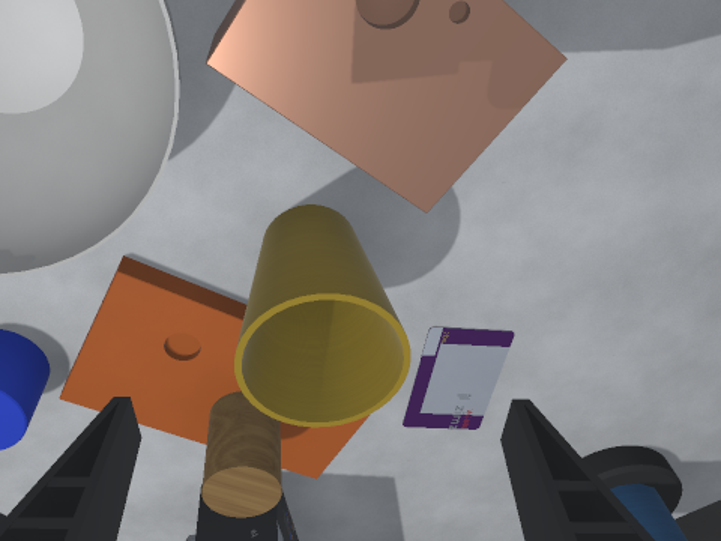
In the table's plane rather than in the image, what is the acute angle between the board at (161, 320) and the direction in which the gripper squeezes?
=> Roughly 29°.
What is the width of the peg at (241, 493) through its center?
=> Roughly 1.7 inches.
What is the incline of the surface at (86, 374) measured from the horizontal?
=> Roughly 0°.
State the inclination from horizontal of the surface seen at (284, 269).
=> Roughly 83°.
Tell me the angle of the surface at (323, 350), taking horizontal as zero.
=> Roughly 83°.
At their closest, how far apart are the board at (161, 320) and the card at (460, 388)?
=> Roughly 0.6 inches.
